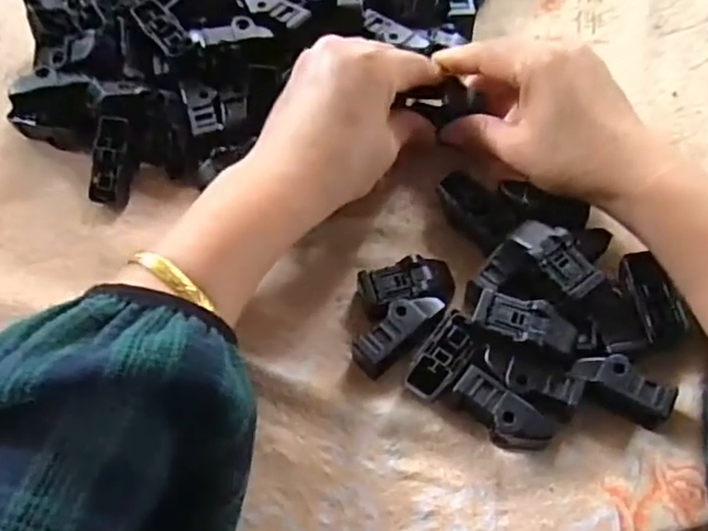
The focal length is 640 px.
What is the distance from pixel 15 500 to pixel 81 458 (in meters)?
0.025

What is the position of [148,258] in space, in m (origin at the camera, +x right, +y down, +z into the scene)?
(-0.088, -0.001, 0.286)

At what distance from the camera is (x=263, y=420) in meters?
0.303

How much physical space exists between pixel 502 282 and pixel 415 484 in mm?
107

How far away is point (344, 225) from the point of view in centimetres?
35.8

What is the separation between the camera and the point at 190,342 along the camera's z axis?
0.247 metres

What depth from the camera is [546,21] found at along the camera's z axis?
1.429 feet

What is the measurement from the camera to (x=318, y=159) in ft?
0.999

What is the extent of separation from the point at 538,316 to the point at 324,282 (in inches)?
4.52

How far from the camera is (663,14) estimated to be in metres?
0.433

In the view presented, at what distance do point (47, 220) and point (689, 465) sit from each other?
1.169 feet

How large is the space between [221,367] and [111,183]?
0.532 feet

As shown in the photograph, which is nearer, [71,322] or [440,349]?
[71,322]

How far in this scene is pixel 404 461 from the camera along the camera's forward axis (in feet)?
0.947

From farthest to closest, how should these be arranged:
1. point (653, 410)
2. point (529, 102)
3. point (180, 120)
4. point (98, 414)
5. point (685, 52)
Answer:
point (685, 52) → point (180, 120) → point (529, 102) → point (653, 410) → point (98, 414)

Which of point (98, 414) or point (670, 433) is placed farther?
point (670, 433)

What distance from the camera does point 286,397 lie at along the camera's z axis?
0.303 metres

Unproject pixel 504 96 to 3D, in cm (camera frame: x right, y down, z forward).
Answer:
(8.4, -9.1, 35.9)

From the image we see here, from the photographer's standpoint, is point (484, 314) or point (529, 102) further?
point (529, 102)

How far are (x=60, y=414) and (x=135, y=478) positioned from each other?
0.132 ft

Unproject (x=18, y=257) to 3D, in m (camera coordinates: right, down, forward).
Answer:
(-0.179, -0.002, 0.360)

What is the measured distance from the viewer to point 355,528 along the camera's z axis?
27.4 cm

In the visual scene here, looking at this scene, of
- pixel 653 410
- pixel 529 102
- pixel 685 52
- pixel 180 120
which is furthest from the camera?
pixel 685 52
